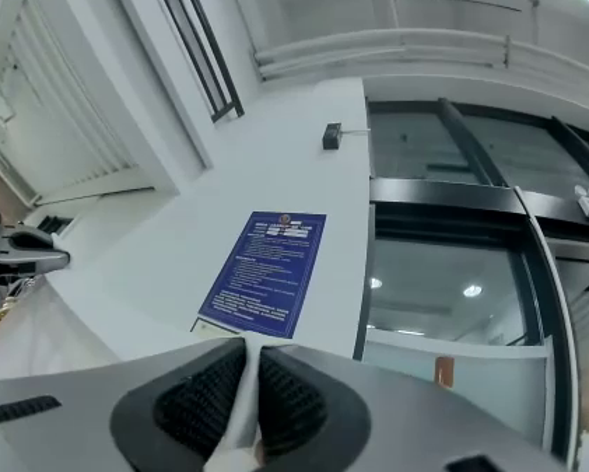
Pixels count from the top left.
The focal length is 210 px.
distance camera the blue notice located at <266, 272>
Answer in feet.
2.1

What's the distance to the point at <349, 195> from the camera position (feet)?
2.7

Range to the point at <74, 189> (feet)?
6.1

